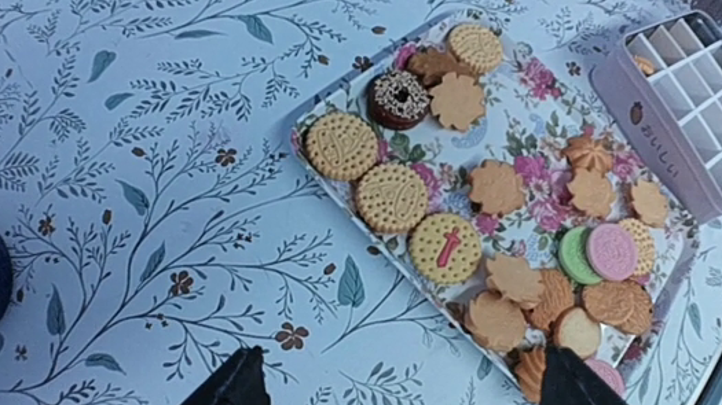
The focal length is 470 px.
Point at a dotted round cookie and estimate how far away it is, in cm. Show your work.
Pixel: (444, 242)
Opposite edges: (445, 213), (445, 284)
Size in the image = 284 - 213 = 71 px
True size ~ 4.7 cm
Distance from the camera = focal length * true size / size in the image = 470 * 4.7 / 71 = 31.1 cm
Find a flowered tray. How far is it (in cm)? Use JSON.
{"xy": [534, 114], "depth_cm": 37.4}
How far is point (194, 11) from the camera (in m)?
0.351
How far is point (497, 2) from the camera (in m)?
0.434
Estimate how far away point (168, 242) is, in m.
0.267
